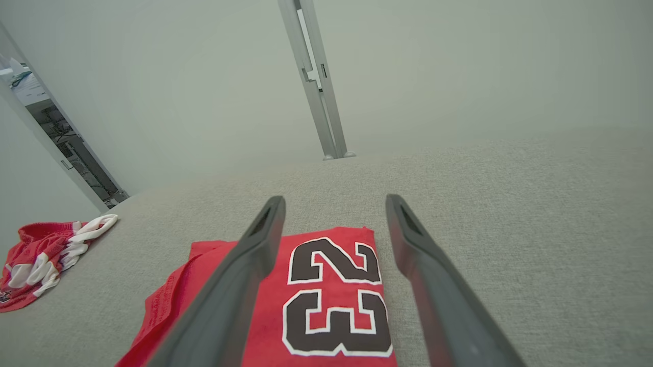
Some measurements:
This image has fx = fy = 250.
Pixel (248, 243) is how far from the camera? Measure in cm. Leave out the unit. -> 8.1
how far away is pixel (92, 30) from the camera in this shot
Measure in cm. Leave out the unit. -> 73.7
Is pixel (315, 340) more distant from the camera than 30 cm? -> no
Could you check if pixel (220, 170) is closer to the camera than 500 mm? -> no
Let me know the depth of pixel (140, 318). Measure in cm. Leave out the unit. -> 26.4
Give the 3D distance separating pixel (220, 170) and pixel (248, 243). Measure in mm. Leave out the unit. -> 948
